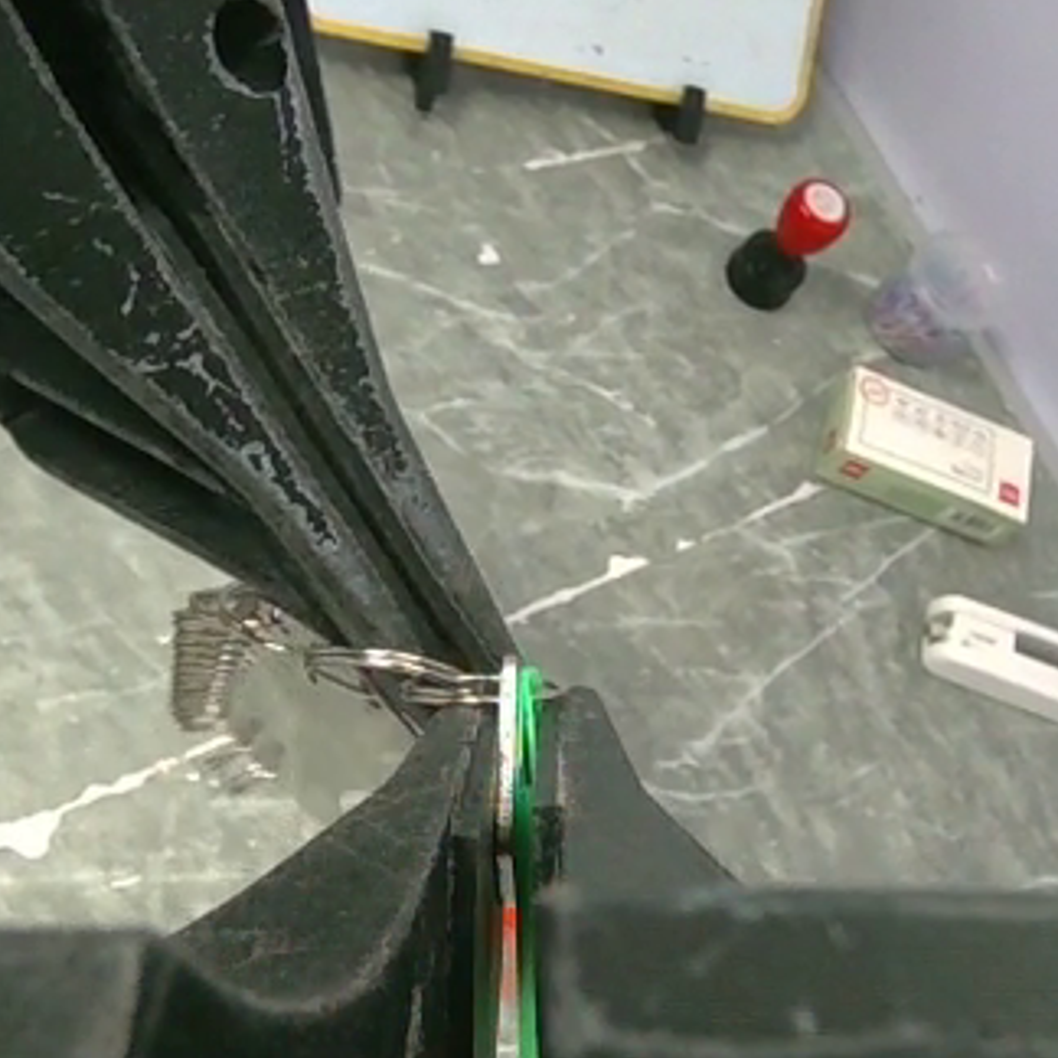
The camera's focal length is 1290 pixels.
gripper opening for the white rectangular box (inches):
2.4
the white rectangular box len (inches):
4.6
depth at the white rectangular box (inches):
26.4
